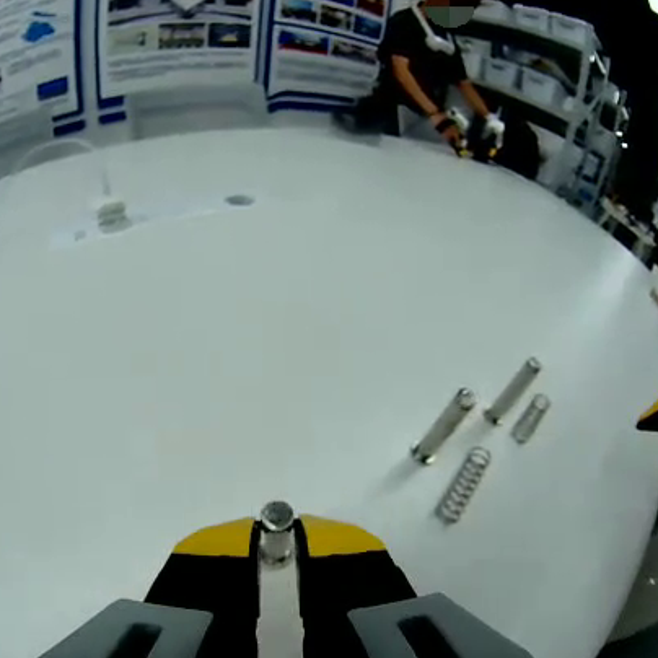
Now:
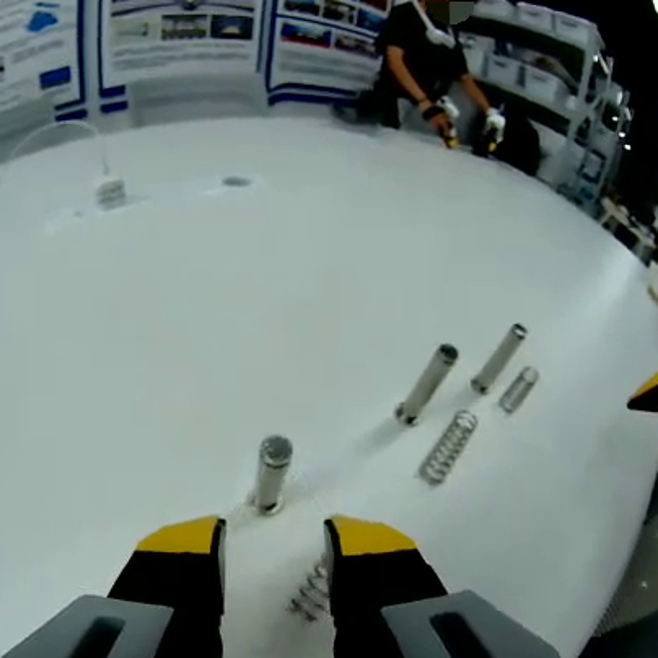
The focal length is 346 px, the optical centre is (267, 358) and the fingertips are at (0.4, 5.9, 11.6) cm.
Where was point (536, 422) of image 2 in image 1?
[548, 450]
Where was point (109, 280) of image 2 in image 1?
[112, 312]
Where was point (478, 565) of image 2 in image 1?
[490, 597]
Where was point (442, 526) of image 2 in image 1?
[458, 564]
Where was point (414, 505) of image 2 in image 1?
[430, 545]
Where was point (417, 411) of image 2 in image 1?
[433, 450]
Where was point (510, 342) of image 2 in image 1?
[524, 377]
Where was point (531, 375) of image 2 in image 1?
[542, 402]
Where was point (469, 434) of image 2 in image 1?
[483, 469]
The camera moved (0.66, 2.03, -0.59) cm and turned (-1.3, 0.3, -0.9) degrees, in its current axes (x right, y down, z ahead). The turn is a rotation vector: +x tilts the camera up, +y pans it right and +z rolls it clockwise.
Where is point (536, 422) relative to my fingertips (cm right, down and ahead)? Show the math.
In image 1: (548, 450)
Lens distortion: too large to triangulate
Depth by eye ≈ 19.9 cm
Right of the camera ≈ 20.3 cm
Down from the camera ≈ 4.8 cm
Offset = (right, down, depth) − fingertips = (20.3, 4.8, 19.9) − (0.4, 5.9, 11.6) = (19.9, -1.1, 8.3) cm
Between the fingers? no
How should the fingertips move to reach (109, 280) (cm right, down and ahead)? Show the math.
In image 1: (112, 312)
Lens distortion: too large to triangulate
Depth by eye ≈ 26.5 cm
Right of the camera ≈ -13.3 cm
Down from the camera ≈ -6.5 cm
Offset = (right, down, depth) − fingertips = (-13.3, -6.5, 26.5) − (0.4, 5.9, 11.6) = (-13.7, -12.4, 14.9) cm
Between the fingers? no
